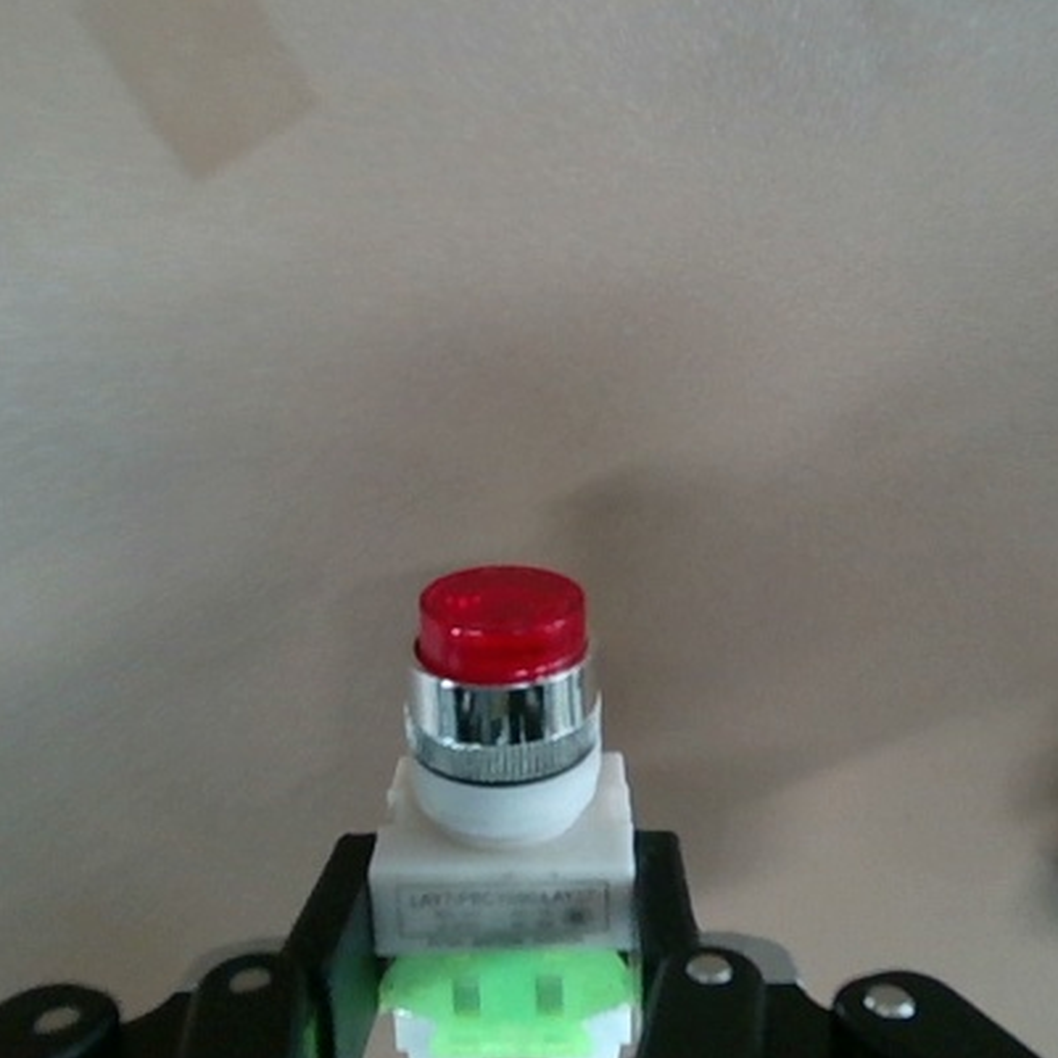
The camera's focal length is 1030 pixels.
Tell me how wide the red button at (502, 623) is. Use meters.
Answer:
Around 0.024 m, I'd say.
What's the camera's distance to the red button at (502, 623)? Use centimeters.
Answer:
Roughly 14.5 cm from the viewpoint.
